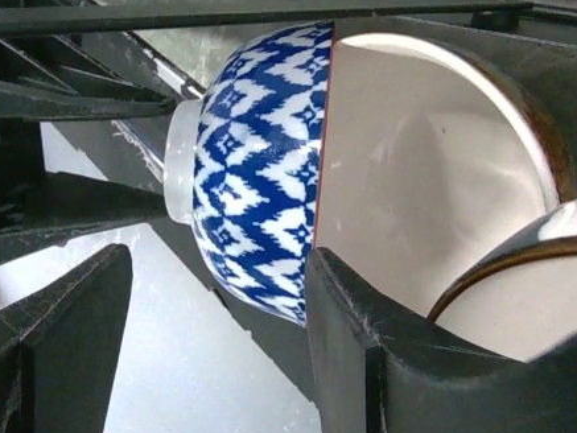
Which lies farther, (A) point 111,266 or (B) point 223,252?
(B) point 223,252

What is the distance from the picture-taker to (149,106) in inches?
8.82

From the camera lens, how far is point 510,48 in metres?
0.21

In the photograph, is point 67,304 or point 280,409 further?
point 280,409

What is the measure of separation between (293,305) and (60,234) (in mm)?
108

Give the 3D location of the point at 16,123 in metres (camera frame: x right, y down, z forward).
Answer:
(-0.123, -0.042, 0.247)

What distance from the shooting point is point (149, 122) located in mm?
380

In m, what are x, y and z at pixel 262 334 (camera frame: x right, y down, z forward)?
(-0.017, 0.070, 0.347)

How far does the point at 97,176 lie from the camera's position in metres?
0.46

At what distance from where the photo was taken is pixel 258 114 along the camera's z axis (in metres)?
0.17

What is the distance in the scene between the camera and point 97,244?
0.49 meters

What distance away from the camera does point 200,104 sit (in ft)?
0.67

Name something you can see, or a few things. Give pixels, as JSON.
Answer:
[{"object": "white bowl", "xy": [423, 153]}]

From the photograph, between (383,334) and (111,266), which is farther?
(111,266)

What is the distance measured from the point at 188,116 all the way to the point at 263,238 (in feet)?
0.19

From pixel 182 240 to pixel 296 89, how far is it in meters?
0.23

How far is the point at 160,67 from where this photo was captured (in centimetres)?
36.0

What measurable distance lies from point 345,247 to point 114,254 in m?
0.08
